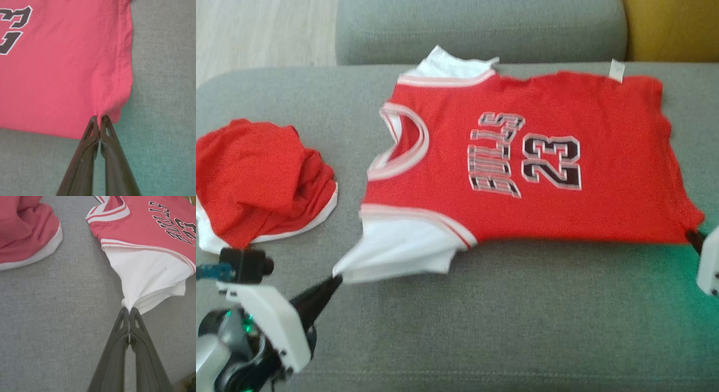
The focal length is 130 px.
How far from the spot at pixel x=132, y=287 is the white sleeve seen at x=145, y=275?
A. 2.7cm B. 0.7cm C. 1.7cm D. 1.1cm
A
What depth does the camera see the spot at pixel x=132, y=287 at?
A. 12.5cm B. 7.7cm
A
More than 11cm between the camera and the spot at pixel x=182, y=234?
A. Yes B. No
A
Please estimate how far the spot at pixel x=6, y=211 lies from the spot at pixel x=20, y=315.
A. 9.7cm B. 43.9cm C. 4.5cm D. 20.6cm
A
what depth is the white sleeve seen at x=145, y=275 at
A. 21.9cm B. 13.9cm C. 8.9cm
B
Depth-wise, the spot at pixel x=170, y=231 or the spot at pixel x=19, y=313: which comes first?
A. the spot at pixel x=19, y=313 B. the spot at pixel x=170, y=231
A
Tell me the distance from the viewpoint to the spot at pixel x=176, y=337.
A. 18.6cm B. 36.9cm
A
What is the true 3D distance from the spot at pixel x=182, y=234 to the spot at pixel x=170, y=231?
A. 3.7cm B. 5.2cm C. 7.4cm D. 10.4cm
A
